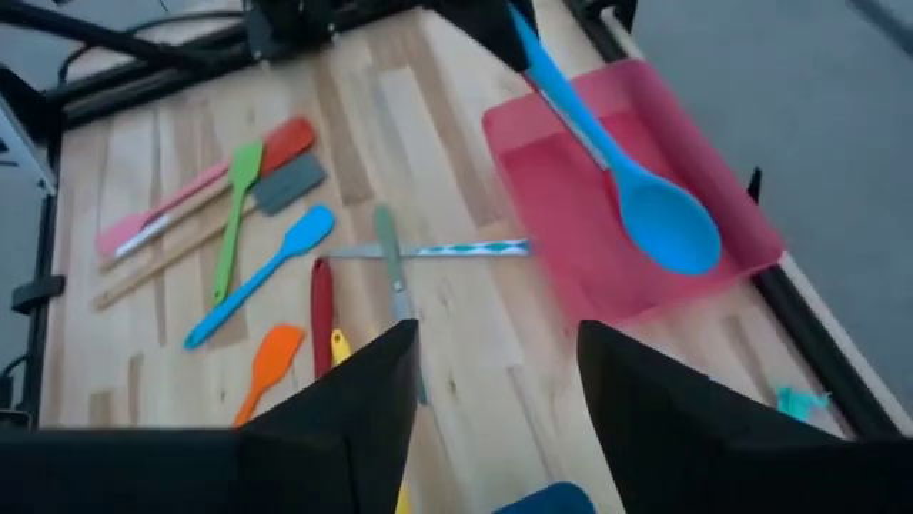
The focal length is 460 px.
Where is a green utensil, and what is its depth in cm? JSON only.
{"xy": [248, 156], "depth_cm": 57.0}
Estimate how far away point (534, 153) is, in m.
0.532
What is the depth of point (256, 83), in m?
0.644
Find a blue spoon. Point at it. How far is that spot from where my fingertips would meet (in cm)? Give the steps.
Where the fingertips would meet: at (501, 337), depth ≈ 10.9 cm
Blue spoon: at (308, 230), depth ≈ 52.3 cm
Ahead = object depth - fingertip depth = 52.3 - 10.9 = 41.4 cm
Right of the fingertips ≈ -17.8 cm
Down from the fingertips ≈ -5.0 cm
Total distance = √(ahead² + right² + down²) = √(41.4² + (-17.8)² + (-5.0)²) = 45.3 cm
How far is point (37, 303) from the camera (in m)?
0.534
